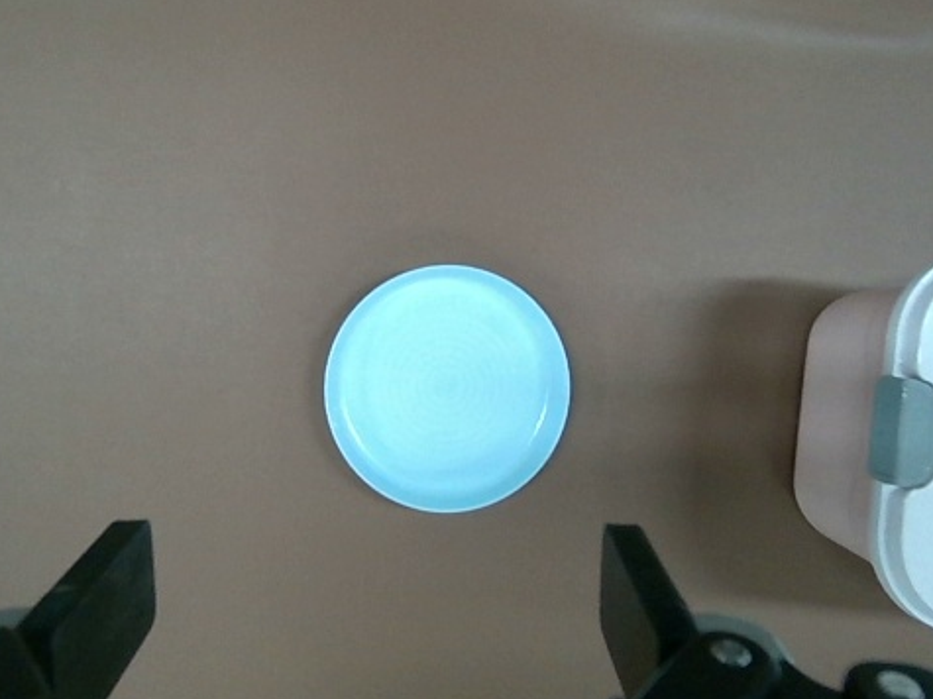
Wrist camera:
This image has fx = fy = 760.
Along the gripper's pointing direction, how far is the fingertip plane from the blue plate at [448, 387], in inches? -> Around 16.5 in
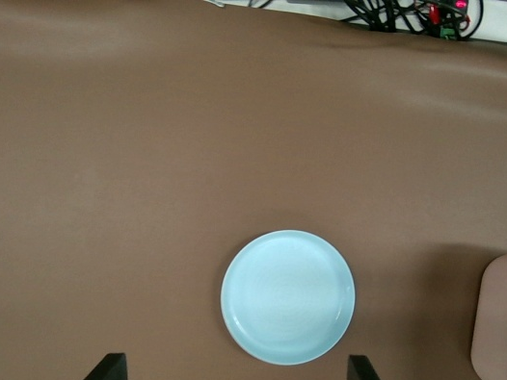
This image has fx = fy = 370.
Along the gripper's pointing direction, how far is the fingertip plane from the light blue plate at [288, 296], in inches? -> Around 14.2 in
